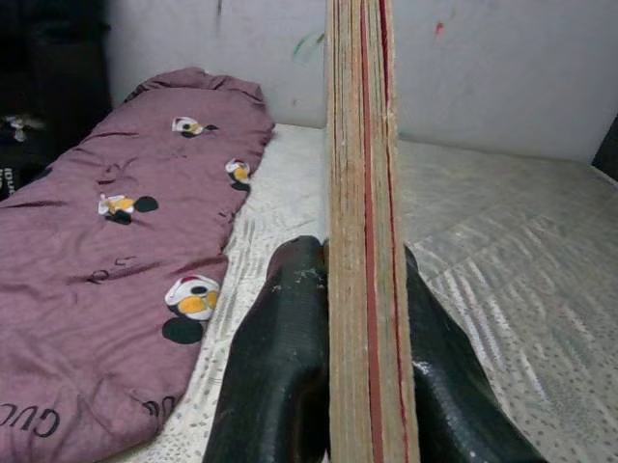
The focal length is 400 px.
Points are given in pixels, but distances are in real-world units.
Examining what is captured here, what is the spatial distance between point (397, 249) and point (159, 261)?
0.67 meters

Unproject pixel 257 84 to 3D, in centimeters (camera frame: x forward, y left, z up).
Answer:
(136.6, 18.5, 50.9)

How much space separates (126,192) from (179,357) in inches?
18.60

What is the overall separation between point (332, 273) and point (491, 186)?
4.131 feet

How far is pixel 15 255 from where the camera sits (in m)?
0.66

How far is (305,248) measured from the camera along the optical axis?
8.3cm

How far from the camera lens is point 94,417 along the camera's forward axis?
0.41 m

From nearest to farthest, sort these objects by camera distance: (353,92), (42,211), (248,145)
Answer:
1. (353,92)
2. (42,211)
3. (248,145)

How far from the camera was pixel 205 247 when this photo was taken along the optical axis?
0.72 meters

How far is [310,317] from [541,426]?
60.0 centimetres

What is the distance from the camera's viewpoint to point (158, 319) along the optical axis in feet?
1.87

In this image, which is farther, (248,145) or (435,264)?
(248,145)

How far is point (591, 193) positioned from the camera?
1240 mm

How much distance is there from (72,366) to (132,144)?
2.427 feet

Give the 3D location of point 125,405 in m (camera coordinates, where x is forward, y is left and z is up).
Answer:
(0.437, 0.207, -0.197)

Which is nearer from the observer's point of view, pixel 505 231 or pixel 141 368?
pixel 141 368

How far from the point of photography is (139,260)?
2.192ft

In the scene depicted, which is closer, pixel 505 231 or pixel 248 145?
pixel 505 231

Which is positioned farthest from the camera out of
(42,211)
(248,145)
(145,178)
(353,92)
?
(248,145)

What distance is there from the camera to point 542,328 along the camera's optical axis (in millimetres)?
679

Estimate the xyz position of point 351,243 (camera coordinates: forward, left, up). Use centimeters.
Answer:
(6.4, -0.7, -0.2)

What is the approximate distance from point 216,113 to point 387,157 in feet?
4.16

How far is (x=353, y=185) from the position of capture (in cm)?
6.7
